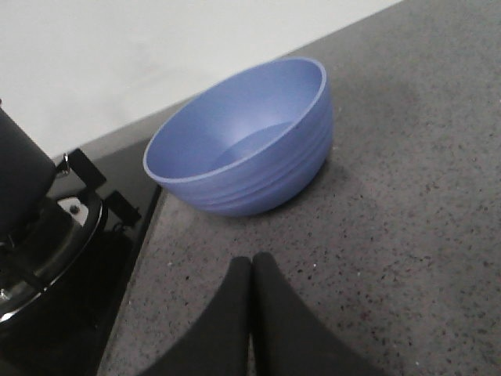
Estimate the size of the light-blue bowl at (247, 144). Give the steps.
Real size ≈ 12.0 cm
Edges: (167, 188), (330, 99)
Size in pixels = √((330 − 167)² + (188 − 99)²) = 186 px
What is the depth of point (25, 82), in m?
0.569
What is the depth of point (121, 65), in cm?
56.0
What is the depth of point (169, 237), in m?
0.327
